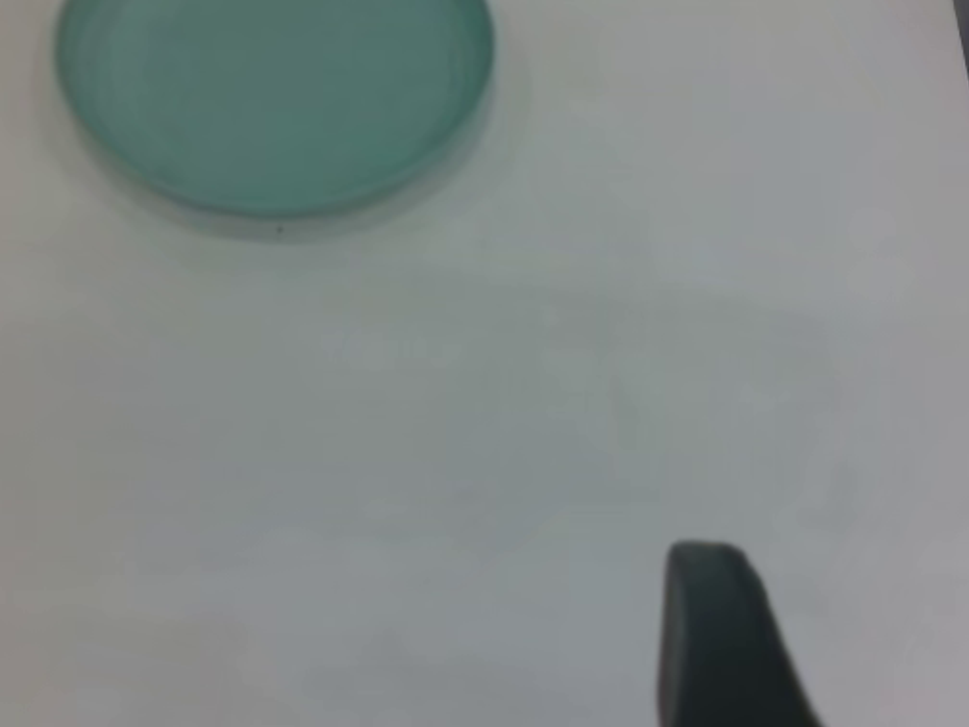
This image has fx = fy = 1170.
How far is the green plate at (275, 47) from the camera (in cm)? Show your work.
Real size ≈ 20.2 cm
Edges: (54, 53), (493, 53)
Apparent size = 493 − 54 = 439 px
Depth = focal length × real size ÷ apparent size = 1170 × 20.2 ÷ 439 = 53.8 cm
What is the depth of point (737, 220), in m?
0.53
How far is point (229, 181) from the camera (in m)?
0.52
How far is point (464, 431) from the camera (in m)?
0.47
